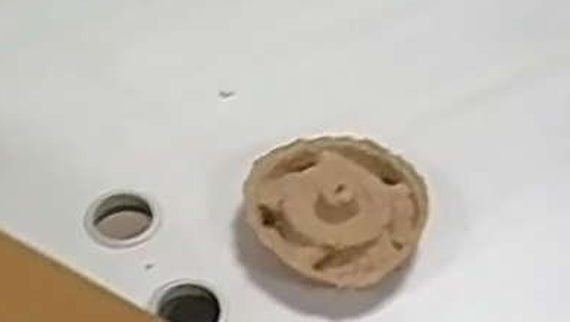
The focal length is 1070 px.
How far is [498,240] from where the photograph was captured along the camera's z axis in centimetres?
100.1

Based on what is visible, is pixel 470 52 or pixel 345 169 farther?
pixel 470 52

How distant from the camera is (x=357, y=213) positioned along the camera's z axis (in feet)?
3.051

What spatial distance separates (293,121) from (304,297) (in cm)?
22.3

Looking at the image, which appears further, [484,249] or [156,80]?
[156,80]

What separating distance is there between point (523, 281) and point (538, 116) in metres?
0.171

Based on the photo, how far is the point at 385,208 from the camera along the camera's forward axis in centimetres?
94.5

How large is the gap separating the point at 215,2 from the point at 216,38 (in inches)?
2.35

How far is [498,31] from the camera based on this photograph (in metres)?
1.146

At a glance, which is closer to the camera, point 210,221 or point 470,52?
point 210,221

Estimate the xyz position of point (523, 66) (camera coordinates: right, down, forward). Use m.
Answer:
(0.247, -0.097, 1.107)

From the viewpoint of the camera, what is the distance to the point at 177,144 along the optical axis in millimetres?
1048

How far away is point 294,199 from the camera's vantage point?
3.090ft

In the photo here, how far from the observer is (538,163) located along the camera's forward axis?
1.026 m

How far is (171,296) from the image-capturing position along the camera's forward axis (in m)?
0.909

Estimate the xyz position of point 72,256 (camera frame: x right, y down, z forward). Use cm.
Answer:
(-18.7, 8.4, 94.5)

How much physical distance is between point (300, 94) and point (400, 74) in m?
0.110

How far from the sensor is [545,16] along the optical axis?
3.785 feet

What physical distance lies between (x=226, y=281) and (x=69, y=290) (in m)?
0.265

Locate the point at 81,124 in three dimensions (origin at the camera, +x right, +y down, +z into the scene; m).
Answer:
(-0.203, -0.037, 1.071)

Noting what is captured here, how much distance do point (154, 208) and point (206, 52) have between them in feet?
0.757
